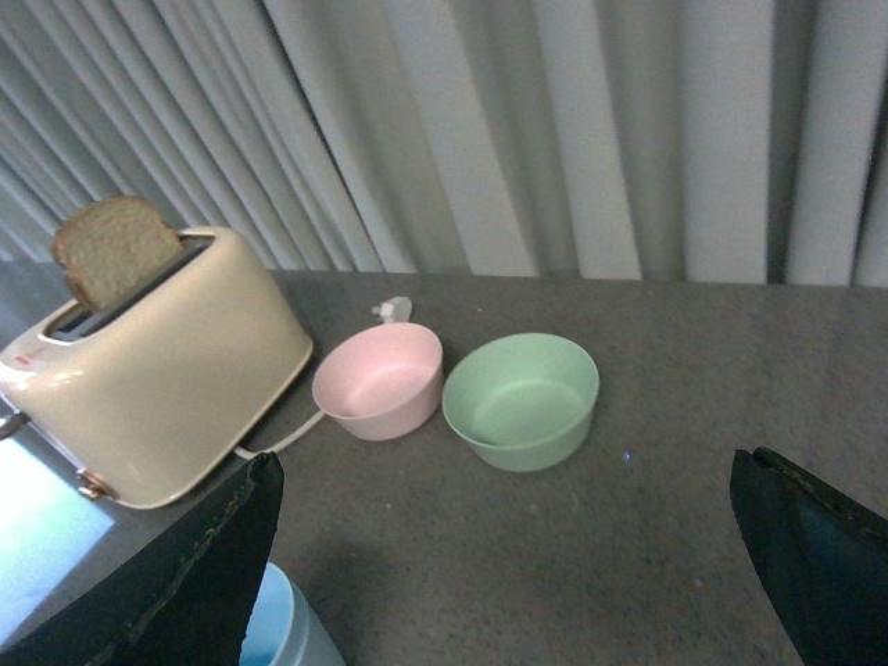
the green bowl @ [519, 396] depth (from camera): 18.4 in
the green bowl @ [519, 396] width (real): 4.5 in
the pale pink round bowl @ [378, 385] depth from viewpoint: 20.8 in
